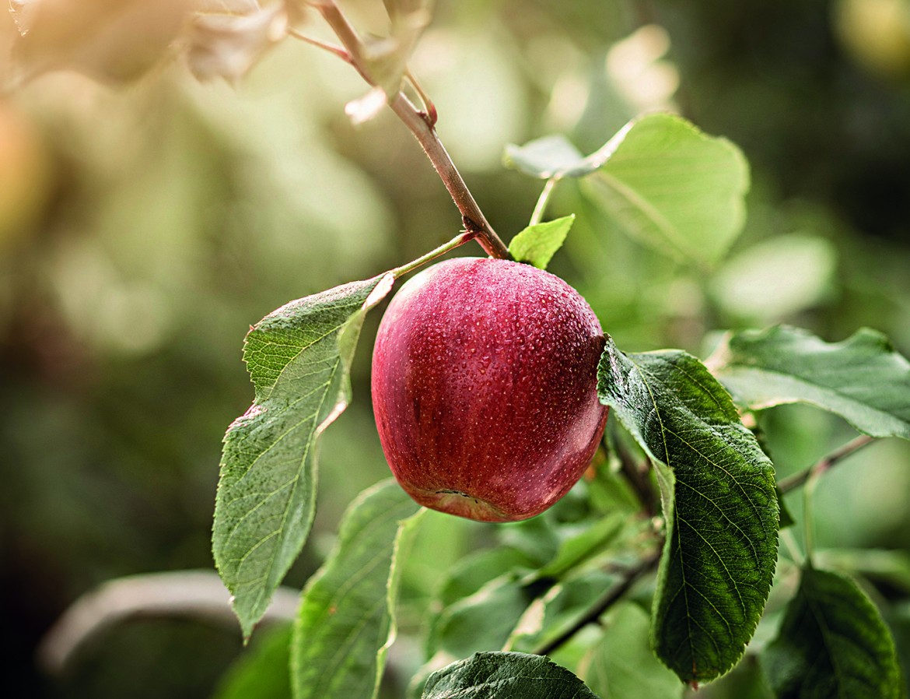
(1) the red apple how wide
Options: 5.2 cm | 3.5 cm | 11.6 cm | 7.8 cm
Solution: 7.8 cm
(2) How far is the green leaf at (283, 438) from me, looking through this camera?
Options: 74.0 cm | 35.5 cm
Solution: 35.5 cm
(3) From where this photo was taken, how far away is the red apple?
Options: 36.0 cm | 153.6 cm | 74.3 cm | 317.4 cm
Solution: 36.0 cm
